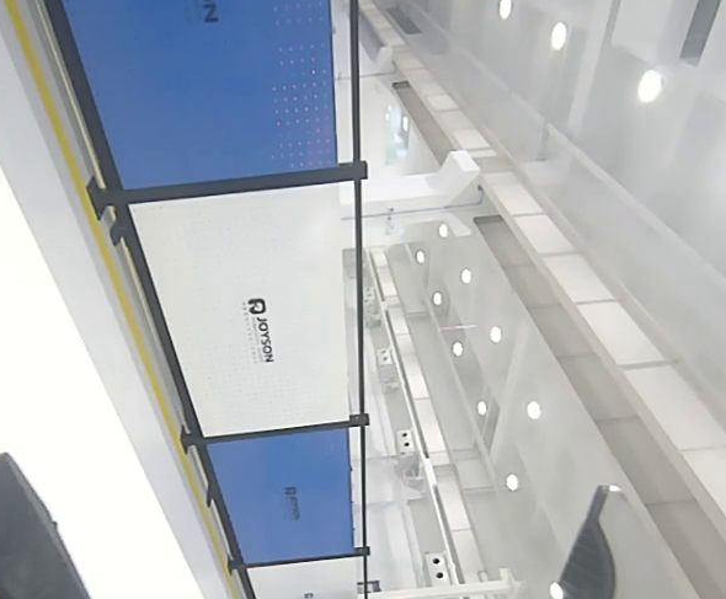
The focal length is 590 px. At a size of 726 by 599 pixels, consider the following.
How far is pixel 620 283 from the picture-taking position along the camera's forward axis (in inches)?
206.39

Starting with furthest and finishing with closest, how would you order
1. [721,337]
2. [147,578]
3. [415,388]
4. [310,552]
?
[415,388] > [721,337] > [310,552] > [147,578]

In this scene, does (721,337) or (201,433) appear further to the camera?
(721,337)

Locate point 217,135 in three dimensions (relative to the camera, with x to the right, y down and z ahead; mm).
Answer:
(-579, -603, 2377)

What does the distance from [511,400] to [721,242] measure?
2621mm

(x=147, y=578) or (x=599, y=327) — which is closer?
(x=147, y=578)

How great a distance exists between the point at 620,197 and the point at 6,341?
5557 mm

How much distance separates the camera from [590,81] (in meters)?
5.808

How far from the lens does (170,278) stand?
2416 mm

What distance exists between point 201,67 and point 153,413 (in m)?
1.369

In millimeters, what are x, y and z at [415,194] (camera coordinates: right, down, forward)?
(537, -1026, 6542)

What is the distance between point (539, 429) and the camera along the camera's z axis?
587.8 cm

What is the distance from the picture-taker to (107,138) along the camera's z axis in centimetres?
232.7

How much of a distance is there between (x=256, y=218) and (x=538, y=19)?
5.274m

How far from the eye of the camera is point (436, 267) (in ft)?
26.865

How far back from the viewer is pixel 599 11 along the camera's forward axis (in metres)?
5.665

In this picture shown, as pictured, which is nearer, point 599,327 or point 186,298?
point 186,298

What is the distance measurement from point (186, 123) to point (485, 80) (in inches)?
235.31

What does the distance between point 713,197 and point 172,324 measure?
389.6cm

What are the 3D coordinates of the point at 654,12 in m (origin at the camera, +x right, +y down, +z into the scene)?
(2.130, -2.009, 5.083)

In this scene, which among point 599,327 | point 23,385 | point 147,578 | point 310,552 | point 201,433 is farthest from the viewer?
point 599,327

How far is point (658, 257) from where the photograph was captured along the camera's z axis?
4.886 metres

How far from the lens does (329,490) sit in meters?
3.052
